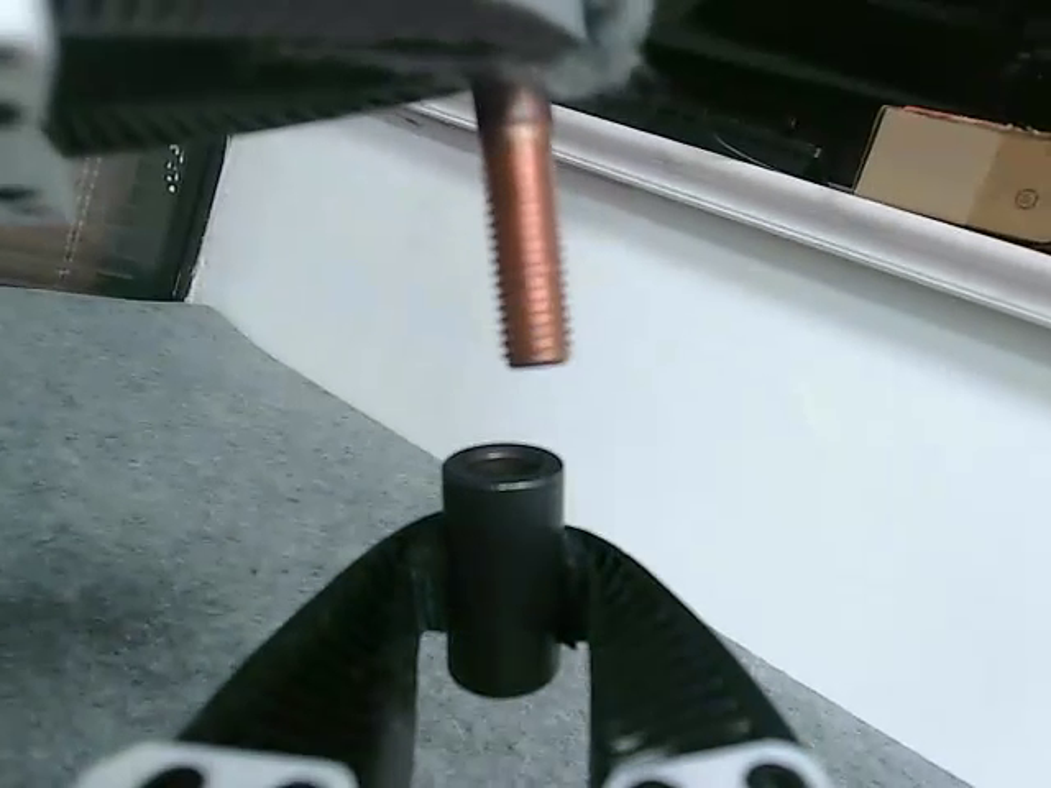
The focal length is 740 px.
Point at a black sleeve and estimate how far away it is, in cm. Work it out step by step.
Position in the image: (504, 560)
Edges: (503, 443), (510, 696)
Size in pixels = sqrt((510 - 503)**2 + (696 - 443)**2) = 253 px
True size ~ 4.0 cm
Distance = focal length * true size / size in pixels = 740 * 4.0 / 253 = 11.7 cm
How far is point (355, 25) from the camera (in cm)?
9.3
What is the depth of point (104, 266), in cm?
69.3
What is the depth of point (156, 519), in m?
0.34
